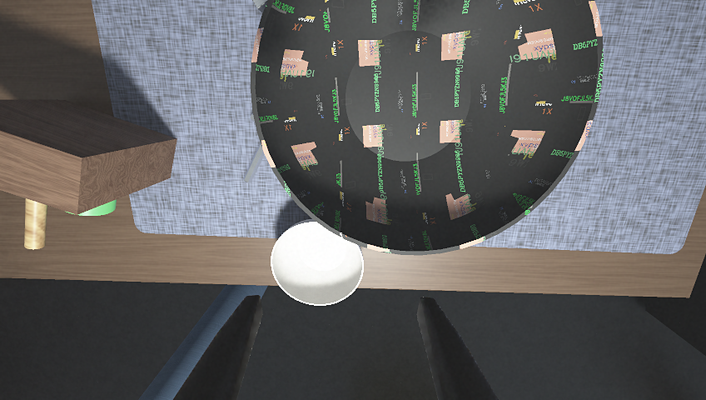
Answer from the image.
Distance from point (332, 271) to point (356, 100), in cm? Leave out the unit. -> 19.5
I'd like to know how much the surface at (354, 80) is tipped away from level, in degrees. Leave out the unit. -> 0
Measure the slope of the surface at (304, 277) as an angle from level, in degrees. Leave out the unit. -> 51
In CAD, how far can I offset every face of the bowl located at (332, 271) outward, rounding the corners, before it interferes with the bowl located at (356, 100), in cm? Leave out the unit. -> 2.5
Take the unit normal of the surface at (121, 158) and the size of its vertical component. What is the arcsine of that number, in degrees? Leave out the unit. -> 0
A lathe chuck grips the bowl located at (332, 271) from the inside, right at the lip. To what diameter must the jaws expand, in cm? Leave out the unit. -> 9.5
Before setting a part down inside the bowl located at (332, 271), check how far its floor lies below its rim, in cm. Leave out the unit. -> 3.8
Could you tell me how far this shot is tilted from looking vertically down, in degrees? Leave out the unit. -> 18
